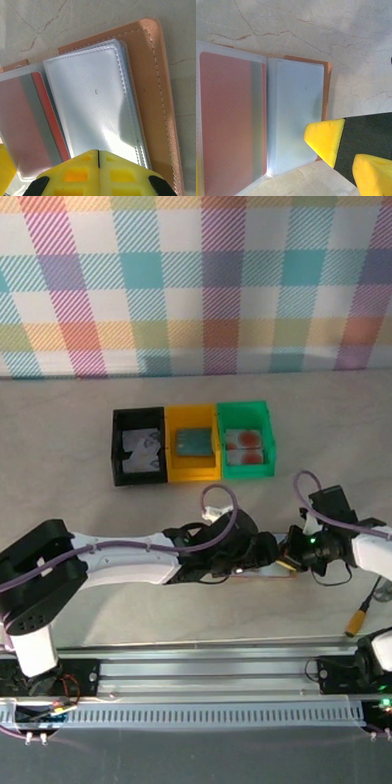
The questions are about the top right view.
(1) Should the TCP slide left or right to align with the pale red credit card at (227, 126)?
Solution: Confirmed: left.
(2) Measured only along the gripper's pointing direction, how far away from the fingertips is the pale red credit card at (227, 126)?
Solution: I'd say 12 millimeters.
